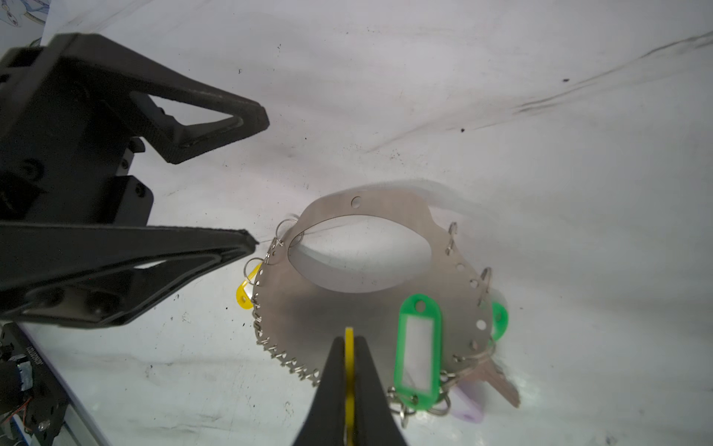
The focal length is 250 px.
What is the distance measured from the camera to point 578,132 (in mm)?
149

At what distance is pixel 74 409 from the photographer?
12.64 inches

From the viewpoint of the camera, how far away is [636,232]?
0.137 meters

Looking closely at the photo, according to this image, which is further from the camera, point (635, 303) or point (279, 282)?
point (279, 282)

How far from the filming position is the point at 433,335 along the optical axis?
0.120 metres

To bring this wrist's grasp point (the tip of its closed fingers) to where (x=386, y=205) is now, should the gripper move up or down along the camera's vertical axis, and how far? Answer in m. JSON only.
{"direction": "up", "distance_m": 0.054}

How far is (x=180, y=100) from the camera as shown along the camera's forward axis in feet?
0.400

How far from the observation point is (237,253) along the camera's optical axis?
0.105 m

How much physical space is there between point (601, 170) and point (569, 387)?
0.118 meters

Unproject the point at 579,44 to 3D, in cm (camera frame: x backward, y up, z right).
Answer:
(-15.2, 9.5, 14.3)

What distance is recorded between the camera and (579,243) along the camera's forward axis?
0.145 metres

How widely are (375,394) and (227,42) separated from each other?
32.2 cm

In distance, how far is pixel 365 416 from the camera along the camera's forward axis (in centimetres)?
6.0

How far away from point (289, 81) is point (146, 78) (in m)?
0.136

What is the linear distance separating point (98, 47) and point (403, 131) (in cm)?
17.3

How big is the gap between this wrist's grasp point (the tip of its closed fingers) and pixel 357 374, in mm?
22

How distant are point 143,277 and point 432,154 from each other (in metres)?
0.181

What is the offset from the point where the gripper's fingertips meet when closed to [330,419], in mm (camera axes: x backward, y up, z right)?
(34, 4, -3)

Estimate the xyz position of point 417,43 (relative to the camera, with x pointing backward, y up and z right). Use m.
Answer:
(-0.189, 0.119, 0.054)

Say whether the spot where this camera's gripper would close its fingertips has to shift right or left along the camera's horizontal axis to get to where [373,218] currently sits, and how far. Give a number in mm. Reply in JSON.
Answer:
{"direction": "right", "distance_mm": 21}

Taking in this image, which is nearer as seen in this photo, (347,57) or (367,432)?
(367,432)

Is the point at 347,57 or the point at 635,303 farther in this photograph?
the point at 347,57

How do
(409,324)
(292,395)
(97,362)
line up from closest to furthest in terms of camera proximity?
1. (409,324)
2. (292,395)
3. (97,362)

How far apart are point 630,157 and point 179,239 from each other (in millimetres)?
227

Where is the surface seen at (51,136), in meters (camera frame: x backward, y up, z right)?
(-0.100, 0.027, -0.119)

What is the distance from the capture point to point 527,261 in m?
0.154

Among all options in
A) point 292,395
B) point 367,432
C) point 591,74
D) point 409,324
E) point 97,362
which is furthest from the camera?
point 97,362
